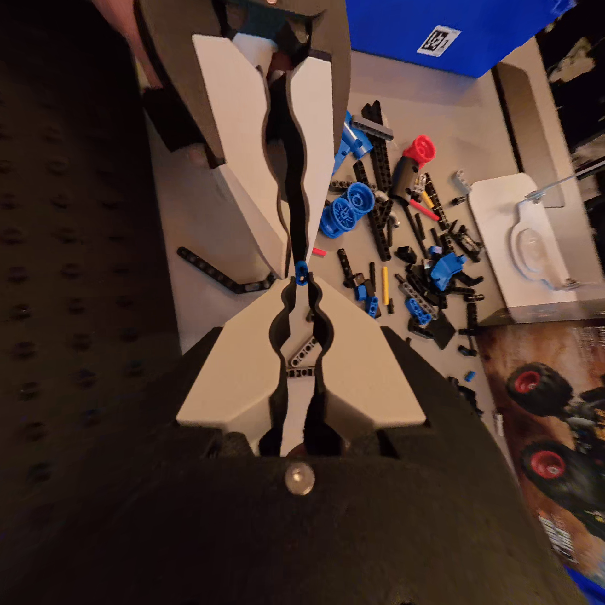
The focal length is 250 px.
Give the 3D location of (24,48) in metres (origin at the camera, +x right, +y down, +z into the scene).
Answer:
(-0.173, -0.158, 0.158)

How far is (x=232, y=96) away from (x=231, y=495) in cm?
13.0

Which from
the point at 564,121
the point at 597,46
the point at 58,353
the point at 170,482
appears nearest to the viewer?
the point at 170,482

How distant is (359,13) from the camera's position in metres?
0.254

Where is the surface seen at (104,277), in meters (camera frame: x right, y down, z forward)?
(-0.122, -0.015, 0.156)

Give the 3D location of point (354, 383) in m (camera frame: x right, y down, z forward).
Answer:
(0.015, 0.023, 0.073)

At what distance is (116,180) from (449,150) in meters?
0.379

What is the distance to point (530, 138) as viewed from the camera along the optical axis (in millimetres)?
421

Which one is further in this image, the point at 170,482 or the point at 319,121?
the point at 319,121

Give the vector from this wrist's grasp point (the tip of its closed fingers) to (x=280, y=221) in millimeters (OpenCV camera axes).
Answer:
(-11, -25, -26)

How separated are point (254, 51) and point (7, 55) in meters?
0.165

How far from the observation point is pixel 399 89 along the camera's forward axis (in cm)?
31.6

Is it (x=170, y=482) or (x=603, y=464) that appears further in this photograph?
(x=603, y=464)

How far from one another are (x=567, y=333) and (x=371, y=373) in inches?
10.32

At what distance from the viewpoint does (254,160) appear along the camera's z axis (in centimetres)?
11.1

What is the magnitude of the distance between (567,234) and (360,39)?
437 millimetres

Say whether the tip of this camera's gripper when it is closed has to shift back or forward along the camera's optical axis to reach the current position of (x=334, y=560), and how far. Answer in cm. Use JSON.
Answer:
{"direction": "back", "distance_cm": 11.3}

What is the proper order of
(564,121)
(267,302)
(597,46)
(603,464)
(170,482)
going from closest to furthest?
(170,482) < (267,302) < (603,464) < (597,46) < (564,121)

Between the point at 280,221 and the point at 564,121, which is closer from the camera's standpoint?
the point at 280,221

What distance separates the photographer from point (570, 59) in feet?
4.196

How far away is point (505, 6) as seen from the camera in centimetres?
27.8

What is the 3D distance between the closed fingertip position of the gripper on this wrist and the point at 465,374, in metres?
0.248

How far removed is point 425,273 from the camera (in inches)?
10.86

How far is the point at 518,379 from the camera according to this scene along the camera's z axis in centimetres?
26.9

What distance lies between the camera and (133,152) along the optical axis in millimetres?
176

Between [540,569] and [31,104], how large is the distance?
0.286 metres

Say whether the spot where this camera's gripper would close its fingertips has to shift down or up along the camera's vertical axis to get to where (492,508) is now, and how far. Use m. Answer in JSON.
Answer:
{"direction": "down", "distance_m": 0.054}
